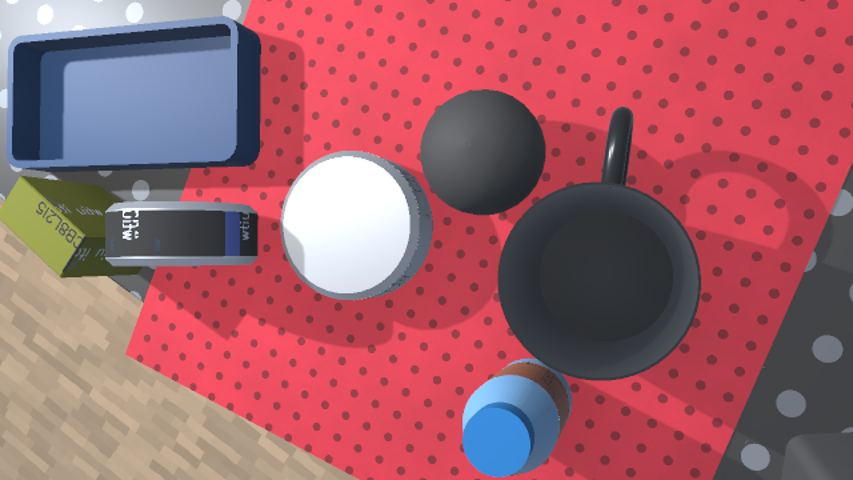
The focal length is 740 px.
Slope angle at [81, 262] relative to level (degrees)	90
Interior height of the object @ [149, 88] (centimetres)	2.3
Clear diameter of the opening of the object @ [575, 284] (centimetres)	8.8
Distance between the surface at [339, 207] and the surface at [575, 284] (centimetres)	13.9
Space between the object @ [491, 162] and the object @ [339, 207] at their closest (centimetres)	1.1
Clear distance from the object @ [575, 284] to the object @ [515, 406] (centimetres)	1.3
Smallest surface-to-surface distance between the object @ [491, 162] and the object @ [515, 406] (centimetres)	8.1
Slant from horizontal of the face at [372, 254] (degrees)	0
